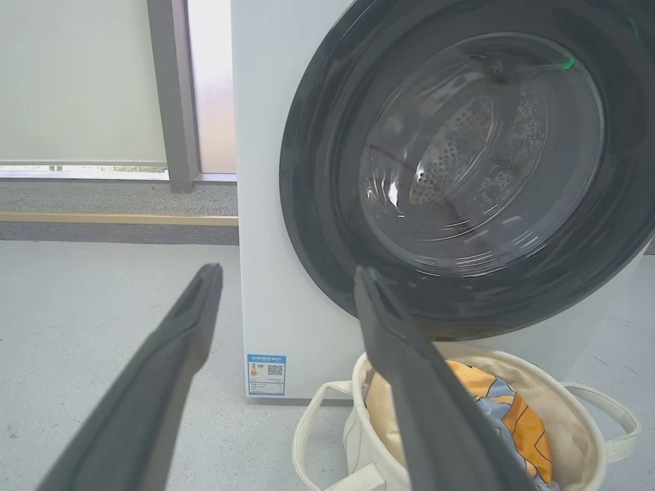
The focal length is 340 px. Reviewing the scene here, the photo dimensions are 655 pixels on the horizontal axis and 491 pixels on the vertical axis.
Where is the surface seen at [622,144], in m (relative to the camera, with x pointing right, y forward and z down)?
(0.354, 0.422, -0.121)

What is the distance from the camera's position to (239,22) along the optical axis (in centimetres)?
32.6

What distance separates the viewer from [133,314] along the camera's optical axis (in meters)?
0.87

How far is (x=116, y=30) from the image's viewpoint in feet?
3.56

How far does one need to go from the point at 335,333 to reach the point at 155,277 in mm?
719

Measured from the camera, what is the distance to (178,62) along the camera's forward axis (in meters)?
1.09

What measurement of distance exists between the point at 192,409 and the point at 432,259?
53.0 centimetres

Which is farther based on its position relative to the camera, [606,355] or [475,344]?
[606,355]

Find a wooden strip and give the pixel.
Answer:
(47, 218)

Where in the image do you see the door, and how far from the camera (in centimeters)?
(490, 164), 48.4 centimeters

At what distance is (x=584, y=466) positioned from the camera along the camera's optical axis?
42.8 cm

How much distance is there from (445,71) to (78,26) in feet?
4.36

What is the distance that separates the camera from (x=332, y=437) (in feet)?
2.07

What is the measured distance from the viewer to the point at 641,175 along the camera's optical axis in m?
0.43

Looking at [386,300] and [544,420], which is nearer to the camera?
[386,300]

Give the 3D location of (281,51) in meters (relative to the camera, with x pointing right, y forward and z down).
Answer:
(-0.050, 0.351, -0.208)

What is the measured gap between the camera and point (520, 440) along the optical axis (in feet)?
1.47

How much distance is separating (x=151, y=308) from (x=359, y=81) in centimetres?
82.7
